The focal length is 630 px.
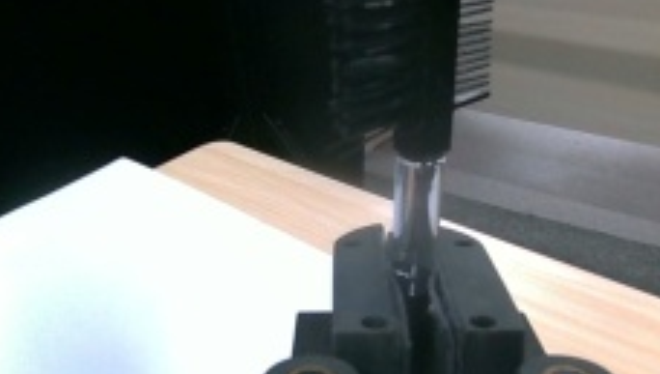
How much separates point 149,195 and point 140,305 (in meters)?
0.141

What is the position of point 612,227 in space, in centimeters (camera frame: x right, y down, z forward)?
(68.6, 9.9, 149.9)

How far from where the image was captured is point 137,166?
0.557m

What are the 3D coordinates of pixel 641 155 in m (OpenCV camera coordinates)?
(0.686, -0.069, 1.370)

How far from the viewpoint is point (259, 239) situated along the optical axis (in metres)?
0.434

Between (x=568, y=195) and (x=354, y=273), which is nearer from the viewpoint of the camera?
(x=354, y=273)

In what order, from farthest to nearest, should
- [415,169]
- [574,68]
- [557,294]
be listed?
[574,68], [557,294], [415,169]

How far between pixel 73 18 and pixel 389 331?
1.033 m

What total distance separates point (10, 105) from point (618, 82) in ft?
3.724

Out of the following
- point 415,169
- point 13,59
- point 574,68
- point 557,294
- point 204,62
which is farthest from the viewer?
point 574,68

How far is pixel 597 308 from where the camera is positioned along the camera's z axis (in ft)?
1.194

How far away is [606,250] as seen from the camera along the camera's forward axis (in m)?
1.456

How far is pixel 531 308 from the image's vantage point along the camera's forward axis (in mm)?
369

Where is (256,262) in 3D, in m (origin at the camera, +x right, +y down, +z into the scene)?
(-0.048, 0.050, 0.412)

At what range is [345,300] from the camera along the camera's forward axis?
0.268 ft

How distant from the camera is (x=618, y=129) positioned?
4.462 feet

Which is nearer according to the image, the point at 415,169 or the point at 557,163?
the point at 415,169

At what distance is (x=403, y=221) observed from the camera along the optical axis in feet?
0.292

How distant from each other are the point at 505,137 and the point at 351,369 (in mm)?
1622

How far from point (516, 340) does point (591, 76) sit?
140.9 cm

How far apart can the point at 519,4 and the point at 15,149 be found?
104.2 cm

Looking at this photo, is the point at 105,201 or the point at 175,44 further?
the point at 175,44

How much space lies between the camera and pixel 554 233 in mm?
1545
